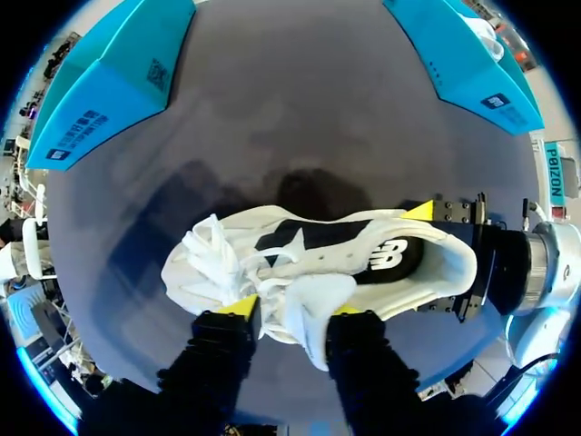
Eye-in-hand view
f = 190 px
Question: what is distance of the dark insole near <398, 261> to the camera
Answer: 17.0 cm

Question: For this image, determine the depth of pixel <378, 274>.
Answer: 17.3 cm

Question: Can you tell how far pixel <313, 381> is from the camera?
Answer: 23.2 cm

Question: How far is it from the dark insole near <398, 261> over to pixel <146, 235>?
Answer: 30.6 cm

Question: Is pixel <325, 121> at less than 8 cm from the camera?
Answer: no

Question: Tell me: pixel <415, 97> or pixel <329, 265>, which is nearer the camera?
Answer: pixel <329, 265>

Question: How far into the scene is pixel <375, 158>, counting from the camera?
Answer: 19.9 cm

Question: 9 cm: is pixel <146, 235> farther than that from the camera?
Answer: yes

